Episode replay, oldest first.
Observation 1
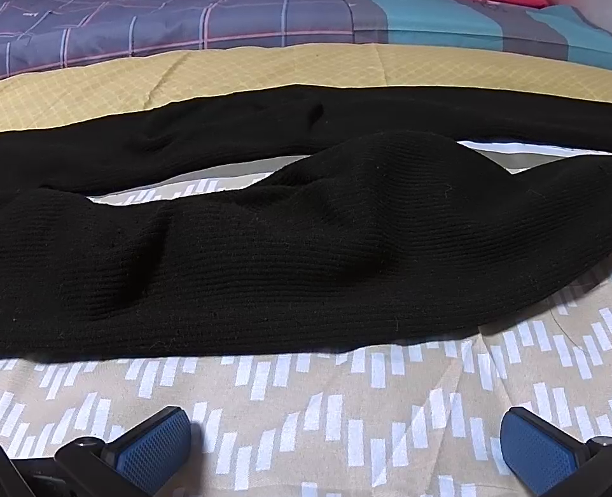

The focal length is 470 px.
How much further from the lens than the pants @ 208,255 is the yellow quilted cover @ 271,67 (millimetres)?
about 292 millimeters
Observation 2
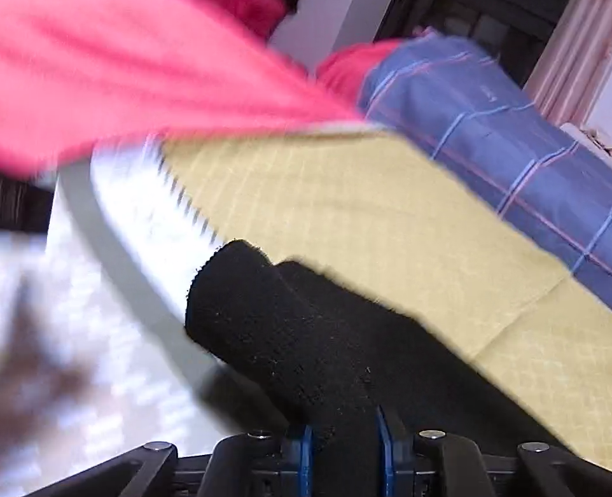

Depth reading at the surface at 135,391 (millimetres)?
about 176 millimeters
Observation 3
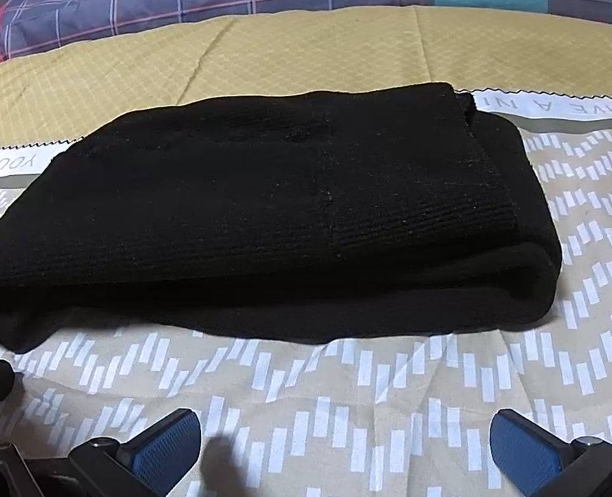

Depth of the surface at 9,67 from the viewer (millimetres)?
about 589 millimeters
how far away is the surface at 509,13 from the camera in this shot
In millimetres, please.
about 500 millimeters
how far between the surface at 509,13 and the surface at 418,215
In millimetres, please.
about 486 millimeters
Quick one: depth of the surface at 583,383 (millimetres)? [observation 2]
about 261 millimeters
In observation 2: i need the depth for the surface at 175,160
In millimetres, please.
about 310 millimeters
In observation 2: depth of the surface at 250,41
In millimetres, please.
about 480 millimeters
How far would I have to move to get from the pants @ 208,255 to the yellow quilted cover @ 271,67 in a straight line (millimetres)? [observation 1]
about 349 millimeters
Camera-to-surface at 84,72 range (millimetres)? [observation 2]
about 336 millimeters
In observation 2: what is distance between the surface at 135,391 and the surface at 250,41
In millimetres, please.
about 414 millimeters
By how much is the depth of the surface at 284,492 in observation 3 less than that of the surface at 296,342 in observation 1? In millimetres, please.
27 millimeters
